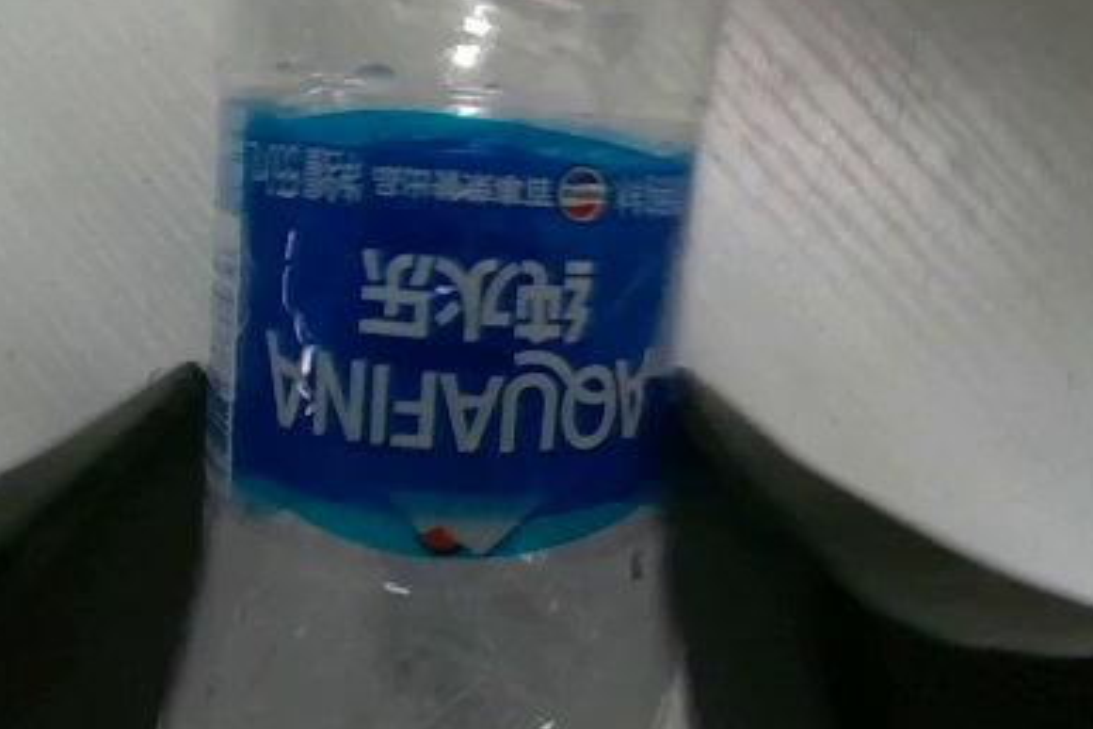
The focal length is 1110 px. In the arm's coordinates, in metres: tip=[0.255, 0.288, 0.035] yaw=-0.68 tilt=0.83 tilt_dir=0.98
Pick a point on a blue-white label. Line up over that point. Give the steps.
Blue-white label: at (444, 388)
Where the gripper would land: (434, 393)
Error right in the image ~ 0.005 m
Error up in the image ~ 0.005 m
Image right, in the arm's axes = (cos(yaw), sin(yaw)) = (cos(-0.68), sin(-0.68)) = (0.778, -0.629)
Image up, in the arm's axes = (-sin(yaw), cos(yaw)) = (0.629, 0.778)
Move = error right * image right + error up * image up = 0.005 * (0.778, -0.629) + 0.005 * (0.629, 0.778) = (0.007, 0.001) m
New position = tip + move = (0.255, 0.288) + (0.007, 0.001) = (0.262, 0.289) m
Distance to move = sqrt(0.007**2 + 0.001**2) = 0.007 m
Already lined up (within 0.02 m)? 0.007 < 0.02, so yes
